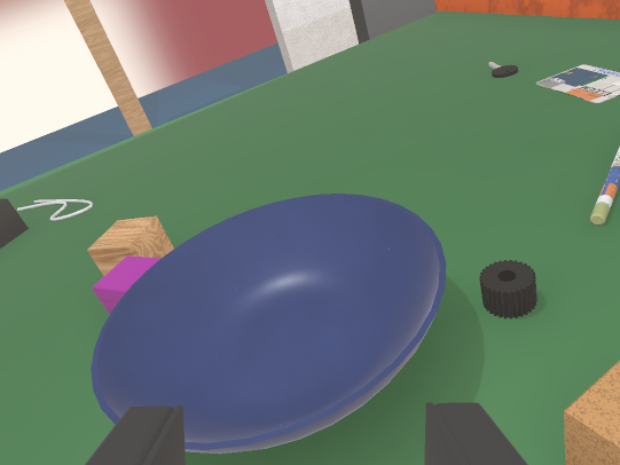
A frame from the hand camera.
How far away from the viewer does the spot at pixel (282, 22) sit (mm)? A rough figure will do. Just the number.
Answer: 2739
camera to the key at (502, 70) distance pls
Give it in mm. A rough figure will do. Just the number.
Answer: 542
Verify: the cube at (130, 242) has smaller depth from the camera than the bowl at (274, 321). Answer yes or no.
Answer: no
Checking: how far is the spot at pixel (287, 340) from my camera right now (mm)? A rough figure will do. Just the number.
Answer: 284
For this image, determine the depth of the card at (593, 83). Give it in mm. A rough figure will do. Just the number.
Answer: 457
